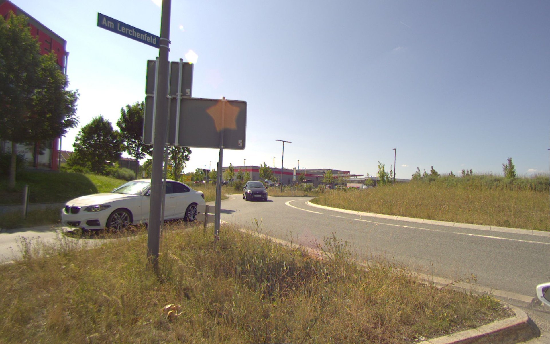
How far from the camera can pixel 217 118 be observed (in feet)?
17.5

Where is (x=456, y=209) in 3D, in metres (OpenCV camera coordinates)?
(6.95, 1.31, 10.93)

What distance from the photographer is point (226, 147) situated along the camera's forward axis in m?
5.31

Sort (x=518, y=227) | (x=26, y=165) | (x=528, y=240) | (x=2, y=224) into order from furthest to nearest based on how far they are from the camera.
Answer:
(x=26, y=165) > (x=518, y=227) > (x=2, y=224) > (x=528, y=240)

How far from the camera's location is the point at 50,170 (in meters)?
20.6

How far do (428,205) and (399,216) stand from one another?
80.9 inches

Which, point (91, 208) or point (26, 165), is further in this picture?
point (26, 165)

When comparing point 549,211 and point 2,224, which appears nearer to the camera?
point 2,224

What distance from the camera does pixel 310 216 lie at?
1085 cm

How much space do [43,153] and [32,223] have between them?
1886cm

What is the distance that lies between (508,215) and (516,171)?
1061cm

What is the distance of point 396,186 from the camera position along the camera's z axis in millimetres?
17701

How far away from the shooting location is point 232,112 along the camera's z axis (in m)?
5.39

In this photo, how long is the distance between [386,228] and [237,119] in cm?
573

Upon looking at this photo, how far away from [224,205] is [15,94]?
1014 centimetres

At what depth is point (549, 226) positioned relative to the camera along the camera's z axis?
876 cm

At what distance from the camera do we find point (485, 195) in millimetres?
13130

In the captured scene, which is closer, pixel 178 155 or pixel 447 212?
pixel 447 212

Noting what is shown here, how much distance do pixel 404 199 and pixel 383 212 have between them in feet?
11.1

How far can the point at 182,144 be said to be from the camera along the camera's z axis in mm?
5220

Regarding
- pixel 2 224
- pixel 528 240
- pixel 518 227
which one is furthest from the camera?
pixel 518 227

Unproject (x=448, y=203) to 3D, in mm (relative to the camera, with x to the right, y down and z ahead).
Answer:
(7573, 1247, 12496)

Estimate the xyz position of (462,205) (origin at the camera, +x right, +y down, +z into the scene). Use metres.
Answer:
(7.89, 1.28, 12.00)
